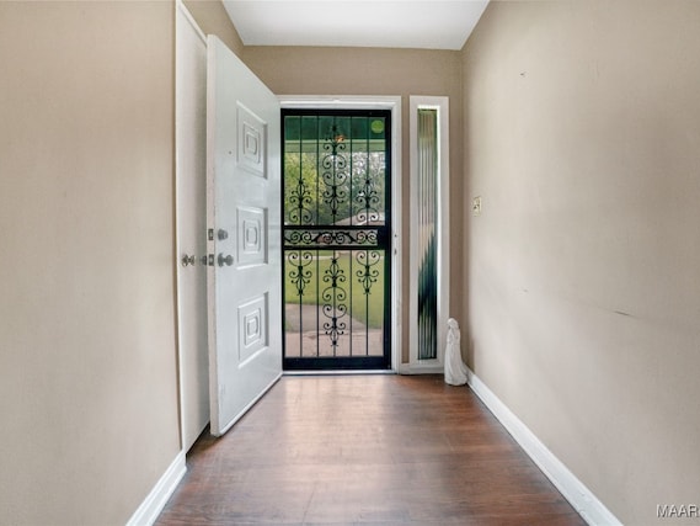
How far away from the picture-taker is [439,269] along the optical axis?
2.85 meters

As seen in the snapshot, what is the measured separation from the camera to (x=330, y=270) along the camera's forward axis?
9.74 feet

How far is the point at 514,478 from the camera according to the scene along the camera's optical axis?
1.62m

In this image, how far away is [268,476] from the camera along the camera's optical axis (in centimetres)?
162

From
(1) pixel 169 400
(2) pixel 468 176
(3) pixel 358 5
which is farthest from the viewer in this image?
(2) pixel 468 176

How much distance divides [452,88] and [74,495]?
3.01 metres

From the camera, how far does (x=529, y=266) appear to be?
186 cm

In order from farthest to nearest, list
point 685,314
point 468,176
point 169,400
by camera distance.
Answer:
point 468,176, point 169,400, point 685,314

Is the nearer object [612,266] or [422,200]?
[612,266]

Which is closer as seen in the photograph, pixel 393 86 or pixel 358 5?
pixel 358 5

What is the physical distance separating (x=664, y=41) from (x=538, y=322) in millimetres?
1132

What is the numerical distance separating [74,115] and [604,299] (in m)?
1.73

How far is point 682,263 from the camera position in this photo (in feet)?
3.42

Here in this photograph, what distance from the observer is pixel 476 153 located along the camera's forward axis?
8.33 feet

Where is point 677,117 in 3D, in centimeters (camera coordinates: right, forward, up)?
(89, 105, 39)

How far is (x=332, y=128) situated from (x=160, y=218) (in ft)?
5.82

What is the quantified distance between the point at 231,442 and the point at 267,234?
1233mm

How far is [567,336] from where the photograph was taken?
155cm

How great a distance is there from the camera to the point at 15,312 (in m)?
0.82

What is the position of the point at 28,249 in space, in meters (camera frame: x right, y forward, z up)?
(-0.74, 0.86, 0.03)

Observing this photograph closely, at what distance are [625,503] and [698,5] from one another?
1449 millimetres

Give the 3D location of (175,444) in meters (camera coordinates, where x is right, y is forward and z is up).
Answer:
(-0.74, 1.60, -0.77)

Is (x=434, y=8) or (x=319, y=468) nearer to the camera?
(x=319, y=468)
